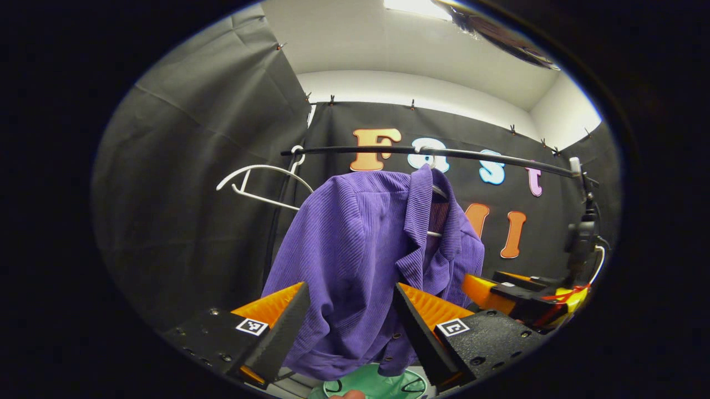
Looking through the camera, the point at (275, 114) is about 70 cm away.
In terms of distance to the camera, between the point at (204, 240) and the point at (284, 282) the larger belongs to the point at (204, 240).
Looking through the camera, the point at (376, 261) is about 26 cm away.
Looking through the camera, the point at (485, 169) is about 82 cm away.
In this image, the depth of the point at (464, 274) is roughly 30 cm.
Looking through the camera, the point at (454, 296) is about 28 cm away.
